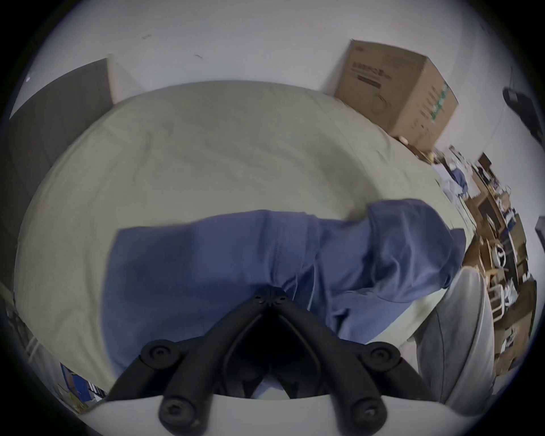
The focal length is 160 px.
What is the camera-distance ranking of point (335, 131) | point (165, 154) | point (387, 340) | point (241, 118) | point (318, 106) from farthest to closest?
point (318, 106)
point (335, 131)
point (241, 118)
point (165, 154)
point (387, 340)

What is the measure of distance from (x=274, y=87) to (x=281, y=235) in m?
0.847

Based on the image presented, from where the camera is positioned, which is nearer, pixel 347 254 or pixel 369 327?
pixel 369 327

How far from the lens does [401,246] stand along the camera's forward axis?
0.124m

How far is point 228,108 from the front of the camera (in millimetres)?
353

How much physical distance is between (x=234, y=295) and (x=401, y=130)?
941 mm

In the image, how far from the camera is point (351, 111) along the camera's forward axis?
0.636 metres

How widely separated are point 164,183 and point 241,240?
0.140 metres

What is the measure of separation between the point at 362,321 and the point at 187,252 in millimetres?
158

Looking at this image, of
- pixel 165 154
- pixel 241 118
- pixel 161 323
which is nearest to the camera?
pixel 161 323

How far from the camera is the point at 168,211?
15.7cm

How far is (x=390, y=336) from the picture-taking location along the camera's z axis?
11.9 cm

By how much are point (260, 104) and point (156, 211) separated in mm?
431

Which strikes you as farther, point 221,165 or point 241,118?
point 241,118

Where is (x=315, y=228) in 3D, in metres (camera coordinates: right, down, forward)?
(0.042, 0.010, 0.153)

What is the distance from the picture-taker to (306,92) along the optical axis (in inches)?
26.95

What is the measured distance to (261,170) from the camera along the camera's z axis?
8.63 inches

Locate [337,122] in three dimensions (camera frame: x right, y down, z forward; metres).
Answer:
(0.210, -0.311, 0.434)

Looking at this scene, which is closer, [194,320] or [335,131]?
[194,320]

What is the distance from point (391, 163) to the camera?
348 millimetres

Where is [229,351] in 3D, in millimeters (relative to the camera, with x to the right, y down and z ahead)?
(-17, 53, 48)

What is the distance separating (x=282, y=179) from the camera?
21.5cm

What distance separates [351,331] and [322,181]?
19.8 cm
